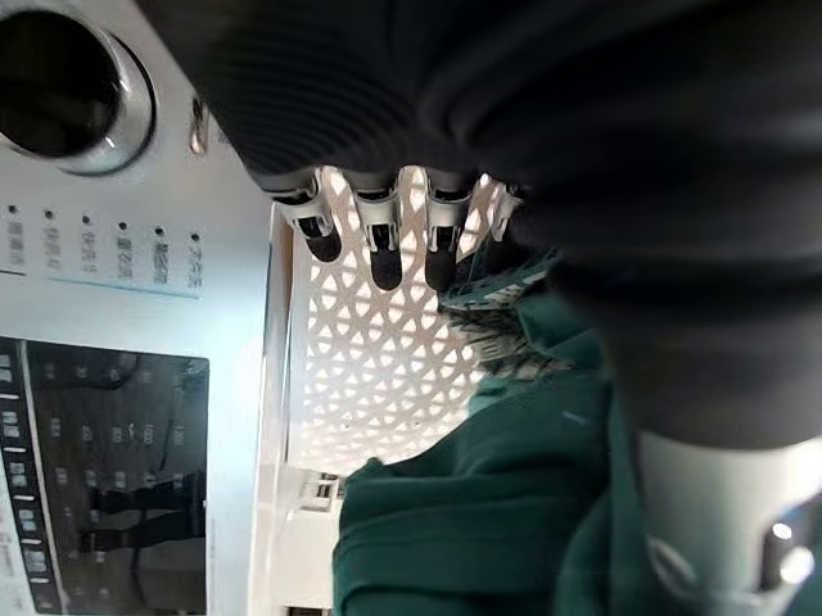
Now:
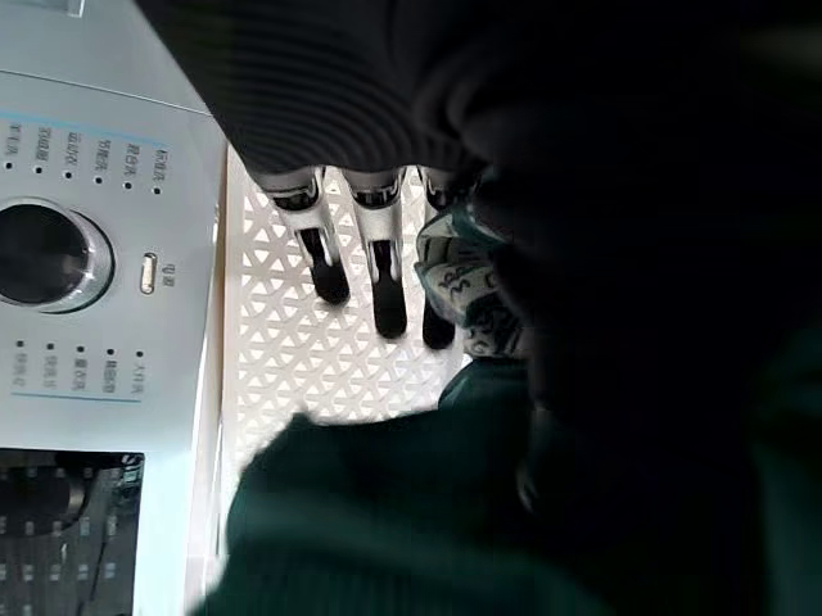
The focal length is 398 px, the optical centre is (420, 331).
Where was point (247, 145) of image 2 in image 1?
on the gripper
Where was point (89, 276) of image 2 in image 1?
[122, 121]
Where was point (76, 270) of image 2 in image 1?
[107, 113]
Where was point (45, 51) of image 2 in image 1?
out of view
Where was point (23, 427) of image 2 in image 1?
[66, 318]
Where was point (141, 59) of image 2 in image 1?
out of view
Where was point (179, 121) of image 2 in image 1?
out of view
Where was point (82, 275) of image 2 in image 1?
[114, 118]
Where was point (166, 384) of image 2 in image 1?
[227, 278]
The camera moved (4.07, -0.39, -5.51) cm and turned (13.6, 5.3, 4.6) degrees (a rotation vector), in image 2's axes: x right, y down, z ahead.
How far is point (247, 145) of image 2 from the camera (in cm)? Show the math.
In image 1: it moves with the camera, so can't triangulate
Estimated depth ≈ 8.4 cm
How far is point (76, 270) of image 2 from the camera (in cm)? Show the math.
In image 1: (107, 113)
Lens distortion: small
Corrected for the turn = (107, 113) rotated by (-13.6, -5.3, -4.6) degrees = (62, 237)
Shift in y = 237 − 270 = -33 px
Pixels from centre = 237 − 331 = -94 px
Depth = (focal length × move down − pixels from centre × move ahead) ÷ shift = (398 × (-0.39) − (-94) × (-5.51)) ÷ (-33) = (-155.22 − 517.94) ÷ (-33) = -673.16 ÷ (-33) = 20.4 cm
